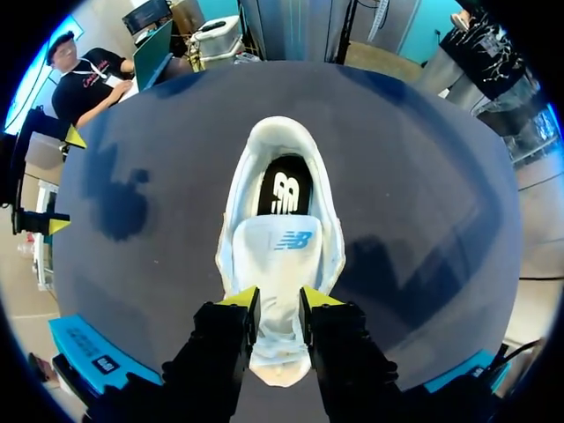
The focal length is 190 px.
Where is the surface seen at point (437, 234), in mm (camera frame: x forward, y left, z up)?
(215, -246, -30)

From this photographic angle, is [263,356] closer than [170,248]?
Yes

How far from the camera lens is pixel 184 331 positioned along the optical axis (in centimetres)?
21.6

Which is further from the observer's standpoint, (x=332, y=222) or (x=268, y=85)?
(x=268, y=85)

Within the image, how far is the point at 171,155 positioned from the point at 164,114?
4.66 inches

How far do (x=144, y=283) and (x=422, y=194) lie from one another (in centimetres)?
46.5

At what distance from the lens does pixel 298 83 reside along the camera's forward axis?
10.59 inches

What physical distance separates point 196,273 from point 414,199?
1.094 feet

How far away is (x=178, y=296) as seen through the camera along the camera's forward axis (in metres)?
0.226

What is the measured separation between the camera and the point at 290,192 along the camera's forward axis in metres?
0.192

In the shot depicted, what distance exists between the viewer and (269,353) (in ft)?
0.423

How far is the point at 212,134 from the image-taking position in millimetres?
261

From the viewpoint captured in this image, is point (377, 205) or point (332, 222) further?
point (377, 205)

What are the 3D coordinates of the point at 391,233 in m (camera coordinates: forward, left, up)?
(0.222, -0.151, -0.024)

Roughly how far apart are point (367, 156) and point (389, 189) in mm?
56

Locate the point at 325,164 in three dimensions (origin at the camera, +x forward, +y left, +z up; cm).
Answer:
(24.2, -6.1, 7.0)

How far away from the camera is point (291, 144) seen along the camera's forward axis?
14.2cm

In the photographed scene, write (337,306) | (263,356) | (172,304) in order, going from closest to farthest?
(337,306) < (263,356) < (172,304)

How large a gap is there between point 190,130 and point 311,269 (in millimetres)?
287

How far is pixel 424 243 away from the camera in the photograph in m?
0.215

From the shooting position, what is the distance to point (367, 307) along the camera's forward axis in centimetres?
20.8

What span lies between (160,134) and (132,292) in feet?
0.959

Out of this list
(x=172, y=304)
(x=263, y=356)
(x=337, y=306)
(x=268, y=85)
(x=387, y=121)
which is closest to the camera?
(x=337, y=306)
